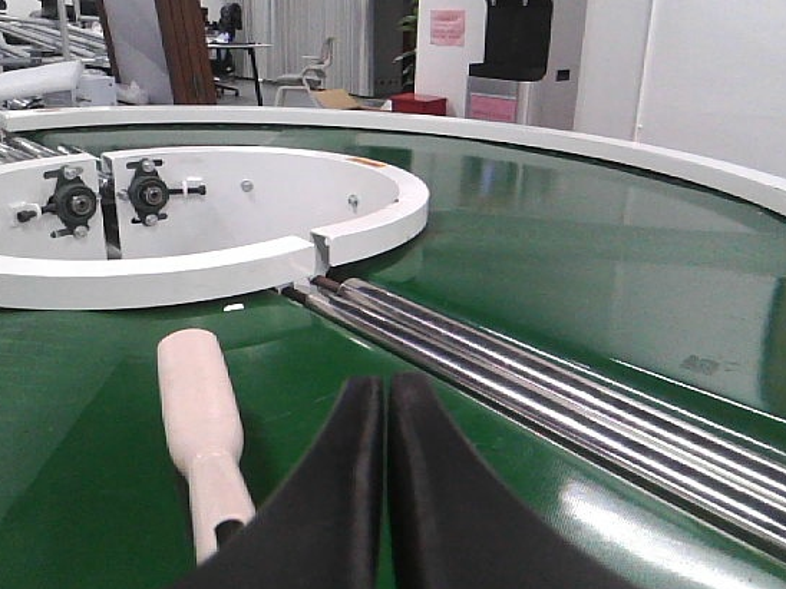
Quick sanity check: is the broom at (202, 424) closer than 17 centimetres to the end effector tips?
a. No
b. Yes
a
